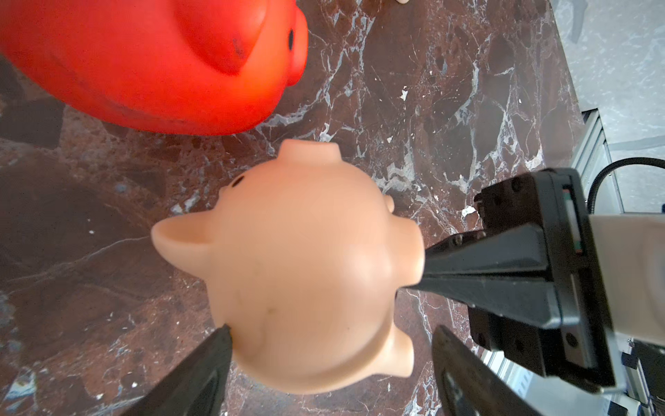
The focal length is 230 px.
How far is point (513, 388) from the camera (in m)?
0.34
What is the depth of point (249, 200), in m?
0.09
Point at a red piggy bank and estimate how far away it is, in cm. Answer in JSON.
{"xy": [185, 67], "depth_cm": 7.9}
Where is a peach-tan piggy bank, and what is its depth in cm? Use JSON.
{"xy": [301, 252], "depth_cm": 8.5}
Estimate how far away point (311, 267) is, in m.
0.09
